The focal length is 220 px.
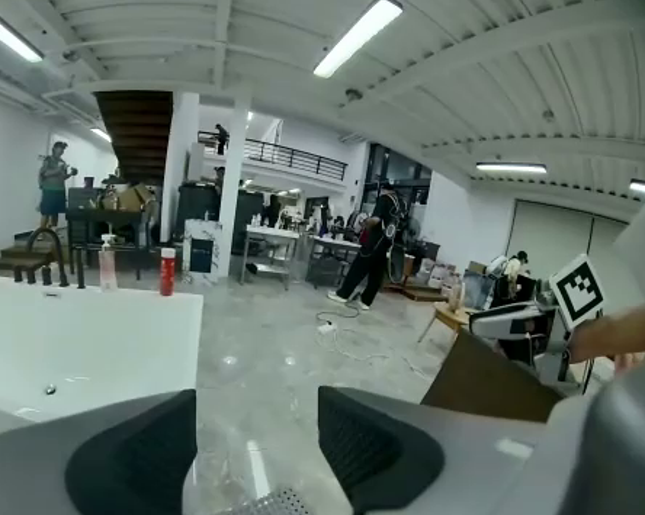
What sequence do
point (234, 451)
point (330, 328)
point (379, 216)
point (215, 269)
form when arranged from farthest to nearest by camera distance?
1. point (379, 216)
2. point (215, 269)
3. point (330, 328)
4. point (234, 451)

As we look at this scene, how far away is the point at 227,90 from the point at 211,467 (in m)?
3.776

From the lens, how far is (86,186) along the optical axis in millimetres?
1864

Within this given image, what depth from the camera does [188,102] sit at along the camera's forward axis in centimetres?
284.7

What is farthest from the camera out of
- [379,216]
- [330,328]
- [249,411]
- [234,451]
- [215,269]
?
[379,216]

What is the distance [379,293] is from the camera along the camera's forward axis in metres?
4.080

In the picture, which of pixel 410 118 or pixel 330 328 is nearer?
pixel 330 328

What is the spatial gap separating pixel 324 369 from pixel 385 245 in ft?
5.654

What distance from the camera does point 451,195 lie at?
5535 millimetres

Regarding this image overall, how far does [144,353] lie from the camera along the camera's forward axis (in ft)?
1.381

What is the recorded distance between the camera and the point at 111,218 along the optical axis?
5.686 feet

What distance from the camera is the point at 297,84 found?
105.74 inches

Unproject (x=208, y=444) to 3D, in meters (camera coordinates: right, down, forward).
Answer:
(-0.443, 0.812, 0.651)

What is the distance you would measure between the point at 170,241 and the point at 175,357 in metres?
2.949

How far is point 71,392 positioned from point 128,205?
2.857 m

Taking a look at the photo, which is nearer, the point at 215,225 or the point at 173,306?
the point at 173,306

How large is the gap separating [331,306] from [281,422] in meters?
1.924

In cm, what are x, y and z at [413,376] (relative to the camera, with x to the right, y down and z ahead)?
(78.9, 94.0, 167.2)

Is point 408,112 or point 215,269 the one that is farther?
point 408,112

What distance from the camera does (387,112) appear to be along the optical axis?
3.180m

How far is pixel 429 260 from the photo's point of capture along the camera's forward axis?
528.2cm

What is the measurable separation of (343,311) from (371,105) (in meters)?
2.949

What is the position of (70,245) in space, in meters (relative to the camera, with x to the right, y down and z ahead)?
(-2.890, -0.257, 1.517)
